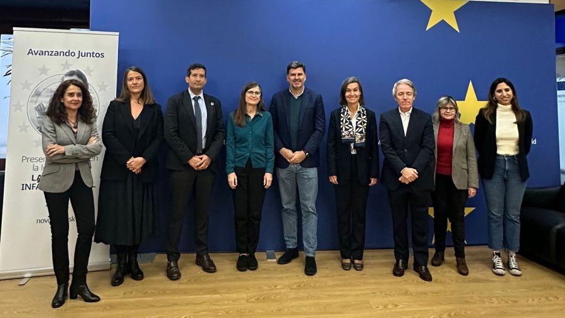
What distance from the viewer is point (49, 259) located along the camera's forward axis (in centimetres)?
283

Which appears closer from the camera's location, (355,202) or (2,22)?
(355,202)

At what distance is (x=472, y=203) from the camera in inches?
144

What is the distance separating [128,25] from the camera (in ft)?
10.7

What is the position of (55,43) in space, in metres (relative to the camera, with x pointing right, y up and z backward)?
(-1.91, 0.97, -2.84)

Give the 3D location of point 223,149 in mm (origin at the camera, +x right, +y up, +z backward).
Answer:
(-573, 95, -3305)

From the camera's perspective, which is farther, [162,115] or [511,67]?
[511,67]

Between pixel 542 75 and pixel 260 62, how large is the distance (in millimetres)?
3095

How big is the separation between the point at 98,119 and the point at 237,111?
1.20 m

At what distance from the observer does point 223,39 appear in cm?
338

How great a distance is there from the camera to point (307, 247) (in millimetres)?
2994

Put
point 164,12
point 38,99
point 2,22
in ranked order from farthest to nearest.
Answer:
point 2,22
point 164,12
point 38,99

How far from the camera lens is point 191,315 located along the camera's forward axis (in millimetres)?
2182

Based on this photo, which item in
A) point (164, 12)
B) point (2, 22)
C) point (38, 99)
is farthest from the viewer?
point (2, 22)

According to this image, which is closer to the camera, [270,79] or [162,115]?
[162,115]

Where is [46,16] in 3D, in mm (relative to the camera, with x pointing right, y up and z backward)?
(-2875, 1742, -4125)

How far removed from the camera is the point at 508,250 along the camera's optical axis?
119 inches

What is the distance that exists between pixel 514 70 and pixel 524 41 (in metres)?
0.33

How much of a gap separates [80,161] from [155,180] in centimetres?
60

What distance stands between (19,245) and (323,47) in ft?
10.7

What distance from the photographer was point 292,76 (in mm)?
2986

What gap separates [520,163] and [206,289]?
280 centimetres

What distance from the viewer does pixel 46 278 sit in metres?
2.76
